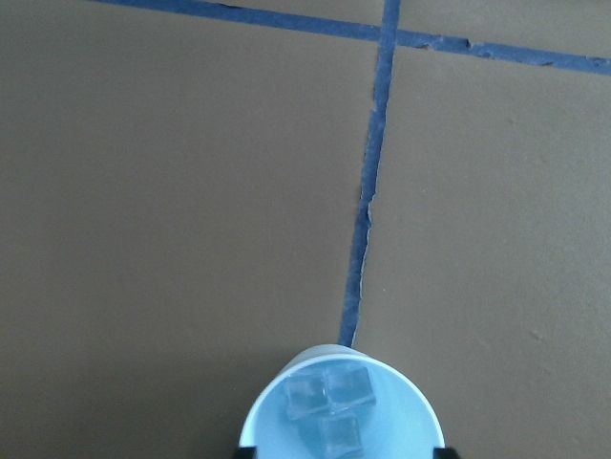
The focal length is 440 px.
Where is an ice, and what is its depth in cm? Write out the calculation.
Location: (340, 435)
Endpoints: (321, 440), (359, 434)
Size in pixels = √((359 − 321)² + (440 − 434)²) = 38 px
Real size ≈ 2.0 cm
Distance from the camera = focal length × real size / size in pixels = 440 × 2.0 / 38 = 23.2 cm
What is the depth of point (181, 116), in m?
0.257
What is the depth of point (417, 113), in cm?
26.0
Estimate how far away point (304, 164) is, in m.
0.257
